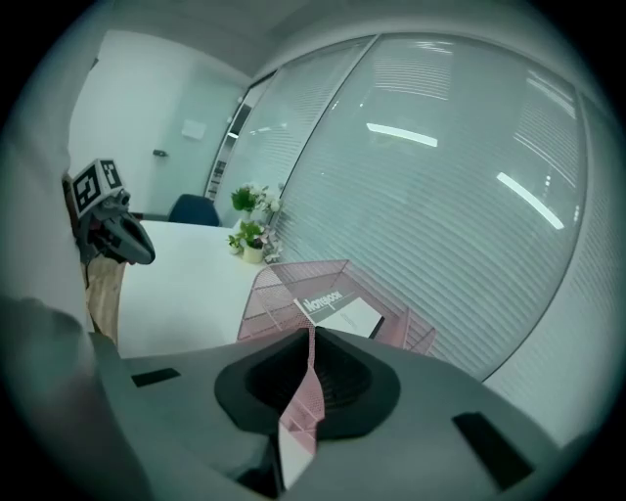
Prompt: Is the spot at pixel (308, 305) out past 100 mm from the camera? Reply YES or NO.
Response: YES

Prompt: Please tell me the depth of the spot at pixel (407, 170) as seen from the camera.
Response: Its depth is about 384 mm.

Prompt: Work out how far the spot at pixel (289, 185) is from the camera's viewpoint.
Response: Estimated at 698 mm.

Prompt: How far from the camera would you say the spot at pixel (195, 297) is?
Response: That's 371 mm.

Prompt: Between the spot at pixel (241, 185) and the spot at pixel (308, 305), what's the distance?
Response: Best guess: 1155 mm.

Prompt: Could you estimate how far the spot at pixel (402, 184) is from the camera?
Response: I'd estimate 396 mm.

